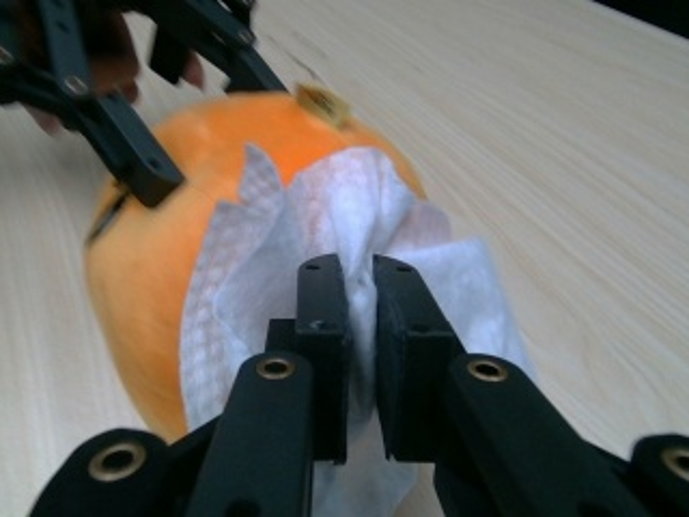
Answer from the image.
Q: Compare the surface at (x=500, y=406) with the crumpled white wipe at (x=332, y=220): which one is closer to the camera? Answer in a sentence.
A: In this photo, of the surface at (x=500, y=406) and the crumpled white wipe at (x=332, y=220), the one closer to the camera is the surface at (x=500, y=406).
Q: How far is the surface at (x=244, y=175) from me, looking through this camera? Roughly is fine. Answer in a sentence.
A: From where the picture was taken, the surface at (x=244, y=175) is about 14 centimeters away.
Q: I want to know how far the surface at (x=50, y=274) is from the camera. Roughly is fine. Answer in a sentence.
A: By my estimate, the surface at (x=50, y=274) is 22 centimeters from the camera.
Q: Estimate how far from the lens the surface at (x=304, y=218) is. Roughly is fine. Answer in a sentence.
A: By my estimate, the surface at (x=304, y=218) is 13 centimeters from the camera.
Q: Measure how far the surface at (x=244, y=175) and the crumpled white wipe at (x=332, y=220) are from each other. Roughly is fine. Answer in a sentence.
A: As the crow flies, the surface at (x=244, y=175) to the crumpled white wipe at (x=332, y=220) is 3 centimeters.
Q: What's the range from the camera to the surface at (x=672, y=104)? Roughly is fine. Answer in a sentence.
A: The surface at (x=672, y=104) appears at a camera distance of 37 centimeters.
Q: For this image, determine the depth of the surface at (x=39, y=350). Roughly is fine. Answer in a sentence.
A: The surface at (x=39, y=350) is at a depth of 20 centimeters.
Q: What's the camera depth reading for the surface at (x=41, y=315)? Roughly is fine. Answer in a sentence.
A: Relative to the camera, the surface at (x=41, y=315) sits at a depth of 21 centimeters.
